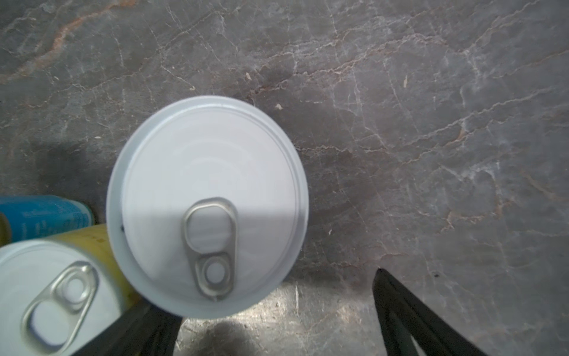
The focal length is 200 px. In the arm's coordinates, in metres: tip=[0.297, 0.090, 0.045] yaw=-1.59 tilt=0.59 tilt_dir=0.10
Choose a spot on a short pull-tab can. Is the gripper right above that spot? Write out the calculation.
Short pull-tab can: pixel (216, 289)
Spot straight below the gripper: (282, 259)
Error right in the picture ≈ -0.020 m
Error up in the picture ≈ 0.008 m (measured parallel to the ground, though from here the point appears below the landing spot)
Picture right, in the arm's axes = (cos(yaw), sin(yaw)) = (cos(-1.59), sin(-1.59)) = (-0.019, -1.000)
Picture up, in the arm's axes = (-sin(yaw), cos(yaw)) = (1.000, -0.019)
Move = error right * picture right + error up * picture up = -0.020 * (-0.019, -1.000) + 0.008 * (1.000, -0.019) = (0.008, 0.020) m
New position = tip + move = (0.297, 0.090) + (0.008, 0.020) = (0.305, 0.110) m
Length of the move = sqrt(0.008^2 + 0.020^2) = 0.022 m
Lined up (within 0.02 m)? 0.022 >= 0.02, so no
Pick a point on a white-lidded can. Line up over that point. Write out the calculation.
White-lidded can: pixel (208, 192)
Spot straight below the gripper: (282, 259)
Error right in the picture ≈ -0.024 m
Error up in the picture ≈ 0.041 m
Picture right, in the arm's axes = (cos(yaw), sin(yaw)) = (cos(-1.59), sin(-1.59)) = (-0.019, -1.000)
Picture up, in the arm's axes = (-sin(yaw), cos(yaw)) = (1.000, -0.019)
Move = error right * picture right + error up * picture up = -0.024 * (-0.019, -1.000) + 0.041 * (1.000, -0.019) = (0.041, 0.023) m
New position = tip + move = (0.297, 0.090) + (0.041, 0.023) = (0.338, 0.113) m
Length of the move = sqrt(0.041^2 + 0.023^2) = 0.047 m
Lined up already (within 0.02 m)? 0.047 >= 0.02, so no
